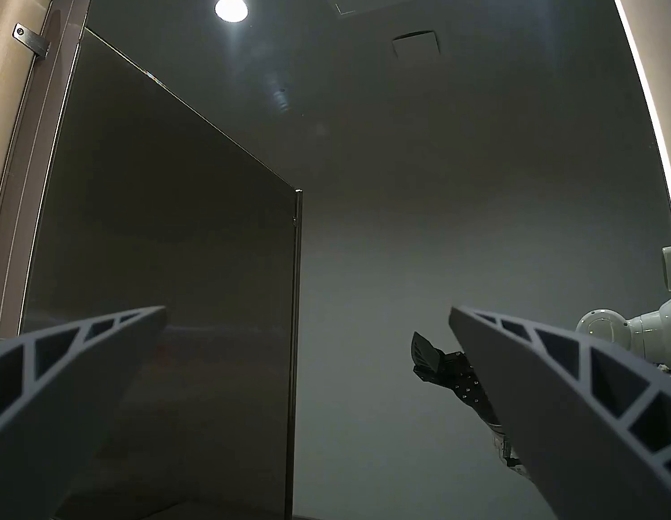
### Measured from the camera, is point (460, 107) farther than point (46, 300)? (Y/N)
Y

### Measured from the camera, is point (209, 29) farther than point (260, 199)? (Y/N)
Y

### Measured from the camera, is point (491, 477) farther than point (238, 439)? (Y/N)
Y

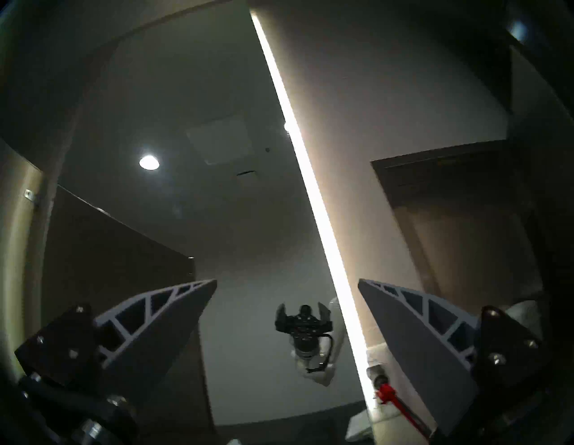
### Measured from the camera, is point (125, 311) farther than point (354, 265)? (Y/N)
N

### Measured from the camera, is point (228, 280) farther than point (225, 128)? (Y/N)
Y

### Measured from the camera, is point (349, 133) farther than point (276, 205)? (Y/N)
N

